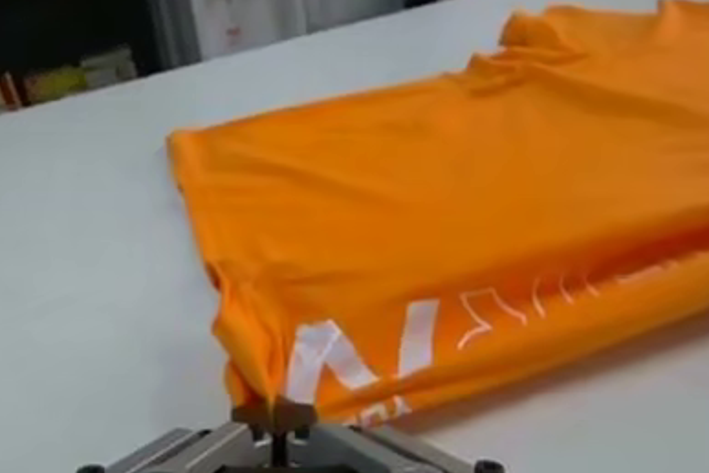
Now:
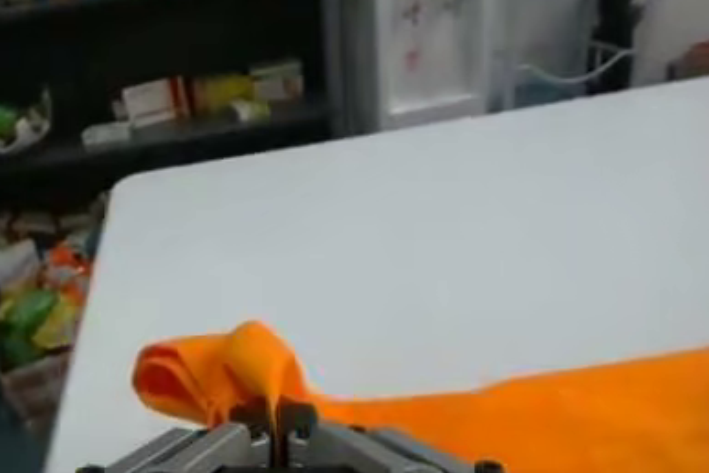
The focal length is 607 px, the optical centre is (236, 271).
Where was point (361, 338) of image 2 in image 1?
[44, 254]
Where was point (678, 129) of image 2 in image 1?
[390, 48]
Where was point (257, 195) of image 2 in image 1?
out of view
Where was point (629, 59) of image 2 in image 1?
hidden
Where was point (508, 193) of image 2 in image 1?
[226, 115]
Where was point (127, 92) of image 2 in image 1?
out of view
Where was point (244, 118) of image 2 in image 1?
hidden
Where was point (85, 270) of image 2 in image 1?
out of view
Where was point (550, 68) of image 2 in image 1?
hidden
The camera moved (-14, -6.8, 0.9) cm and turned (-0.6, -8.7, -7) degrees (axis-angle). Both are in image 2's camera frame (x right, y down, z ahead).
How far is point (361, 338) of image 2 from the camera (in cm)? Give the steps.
Same point in image 1: (44, 254)
Lens distortion: small
With the camera's turn undone = (44, 254) rotated by (0.6, 8.7, 7) degrees = (145, 231)
Shift in x = 145 - 361 = -216 px
Pixels from centre = 145 - 236 = -91 px
Depth = (focal length * move right - pixels from centre * move ahead) / shift = (607 * (-14) - (-91) * 0.9) / (-216) = (-8498 - (-81.9)) / (-216) = -8416.1 / (-216) = 39.0 cm
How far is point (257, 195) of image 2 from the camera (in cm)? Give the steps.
Same point in image 1: out of view, so can't triangulate
Depth by eye: about 56.8 cm
